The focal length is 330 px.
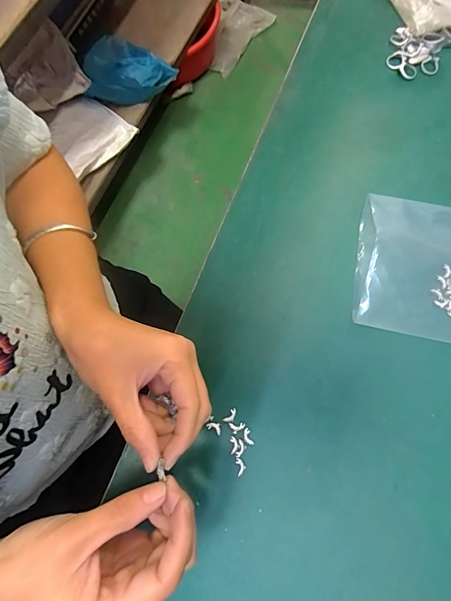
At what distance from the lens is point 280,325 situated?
316mm

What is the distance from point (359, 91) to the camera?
377 millimetres

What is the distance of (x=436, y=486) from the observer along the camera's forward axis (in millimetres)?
267

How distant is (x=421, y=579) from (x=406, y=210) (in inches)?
12.52

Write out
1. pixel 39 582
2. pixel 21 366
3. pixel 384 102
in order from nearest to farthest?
pixel 39 582
pixel 21 366
pixel 384 102

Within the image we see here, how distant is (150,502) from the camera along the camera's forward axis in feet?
0.671

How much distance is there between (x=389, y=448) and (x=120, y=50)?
1230 millimetres

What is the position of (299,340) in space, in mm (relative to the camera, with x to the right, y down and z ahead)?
(74, 37, 310)

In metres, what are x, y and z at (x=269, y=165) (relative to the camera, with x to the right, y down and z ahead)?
(0.053, -0.151, 0.363)

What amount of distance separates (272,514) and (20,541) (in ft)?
0.582

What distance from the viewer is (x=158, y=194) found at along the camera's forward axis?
4.011ft

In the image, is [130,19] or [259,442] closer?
[259,442]

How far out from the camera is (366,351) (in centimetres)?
29.6

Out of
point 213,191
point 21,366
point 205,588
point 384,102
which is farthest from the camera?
point 213,191

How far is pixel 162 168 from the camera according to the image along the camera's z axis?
126.2cm

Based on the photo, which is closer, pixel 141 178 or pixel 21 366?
pixel 21 366

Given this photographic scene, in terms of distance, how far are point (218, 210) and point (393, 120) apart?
2.729 ft

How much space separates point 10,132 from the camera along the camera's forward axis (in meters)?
0.279

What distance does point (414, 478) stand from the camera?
27.1cm

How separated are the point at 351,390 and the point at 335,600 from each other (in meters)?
0.162

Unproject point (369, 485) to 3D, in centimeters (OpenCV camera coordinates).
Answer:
(12.7, 15.9, 27.5)

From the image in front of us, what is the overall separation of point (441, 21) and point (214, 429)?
1.703 ft

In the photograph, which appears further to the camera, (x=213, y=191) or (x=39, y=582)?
(x=213, y=191)
